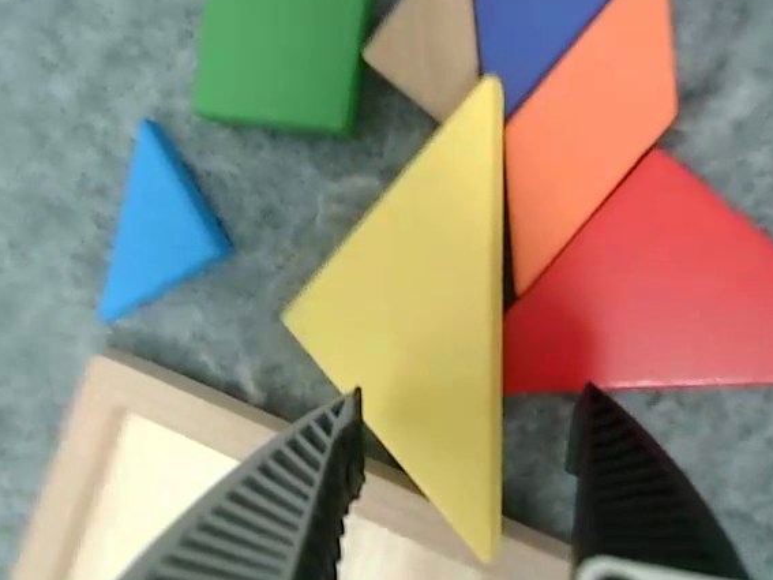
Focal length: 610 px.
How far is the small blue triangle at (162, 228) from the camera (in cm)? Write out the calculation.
Real size ≈ 2.5 cm
Edge pixels: (121, 219), (230, 244)
Size in the image = √((230 - 121)² + (244 - 219)²) = 112 px
Distance = focal length × real size / size in the image = 610 × 2.5 / 112 = 13.6 cm
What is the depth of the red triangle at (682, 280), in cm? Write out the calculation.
Real size ≈ 4.5 cm
Edge pixels: (678, 163), (686, 385)
Size in the image = √((686 - 678)² + (385 - 163)²) = 222 px
Distance = focal length × real size / size in the image = 610 × 4.5 / 222 = 12.4 cm
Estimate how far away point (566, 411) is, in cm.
13.8
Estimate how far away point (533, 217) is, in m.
0.127
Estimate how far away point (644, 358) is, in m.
0.127
